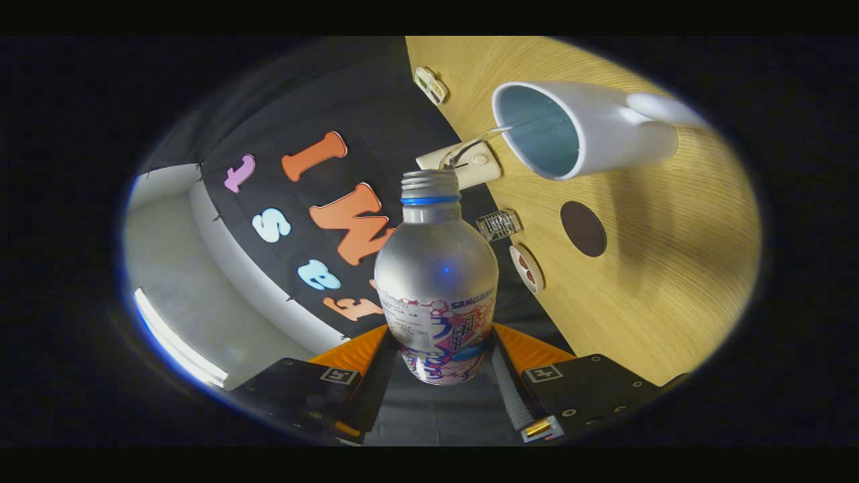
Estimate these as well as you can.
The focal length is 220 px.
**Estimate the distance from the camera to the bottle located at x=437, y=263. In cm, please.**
around 9.4 centimetres

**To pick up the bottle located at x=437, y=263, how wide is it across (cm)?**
around 6.2 centimetres

